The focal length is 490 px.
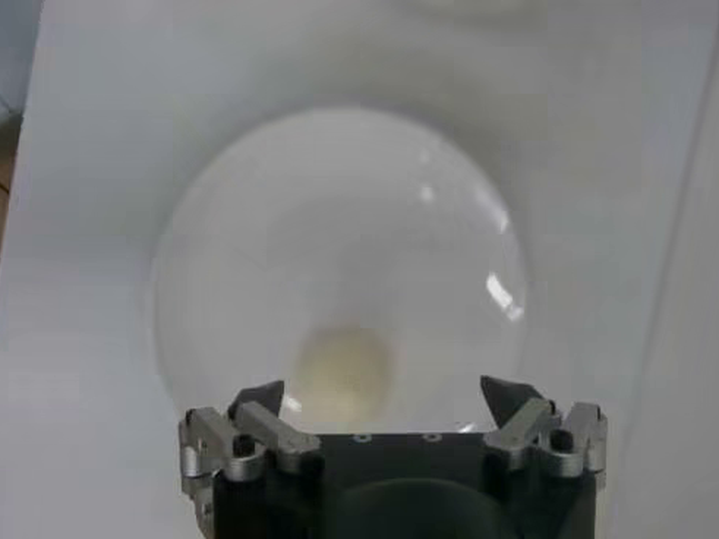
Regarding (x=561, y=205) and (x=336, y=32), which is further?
(x=561, y=205)

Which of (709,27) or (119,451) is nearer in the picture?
(119,451)

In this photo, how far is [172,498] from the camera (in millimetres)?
388

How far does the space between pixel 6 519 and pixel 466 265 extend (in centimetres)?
41.0

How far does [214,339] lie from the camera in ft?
1.249

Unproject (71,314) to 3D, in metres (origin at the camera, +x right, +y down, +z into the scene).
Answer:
(-0.213, 0.033, 0.358)

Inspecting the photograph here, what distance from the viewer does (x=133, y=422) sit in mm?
376

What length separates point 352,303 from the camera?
0.412 meters

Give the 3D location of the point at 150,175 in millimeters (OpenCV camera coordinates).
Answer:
(-157, -71, 365)

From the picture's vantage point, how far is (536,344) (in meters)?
0.465

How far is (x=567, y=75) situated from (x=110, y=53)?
388 mm

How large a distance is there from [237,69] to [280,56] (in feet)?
0.115

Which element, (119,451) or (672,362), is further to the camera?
(672,362)

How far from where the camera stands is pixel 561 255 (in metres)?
0.464

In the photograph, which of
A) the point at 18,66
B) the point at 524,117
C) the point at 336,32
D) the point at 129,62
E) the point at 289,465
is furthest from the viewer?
the point at 18,66

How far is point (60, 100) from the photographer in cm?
34.7

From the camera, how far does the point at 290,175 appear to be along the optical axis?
0.382 m

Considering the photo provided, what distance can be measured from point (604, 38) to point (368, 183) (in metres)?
0.276

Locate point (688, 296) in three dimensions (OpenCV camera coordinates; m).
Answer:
(0.331, 0.027, 0.480)

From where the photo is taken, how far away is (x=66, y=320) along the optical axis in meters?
0.358

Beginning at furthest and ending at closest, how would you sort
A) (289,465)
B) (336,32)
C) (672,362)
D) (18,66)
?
(18,66), (672,362), (336,32), (289,465)

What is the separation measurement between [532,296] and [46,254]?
1.335 ft

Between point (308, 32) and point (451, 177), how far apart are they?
16.4 centimetres
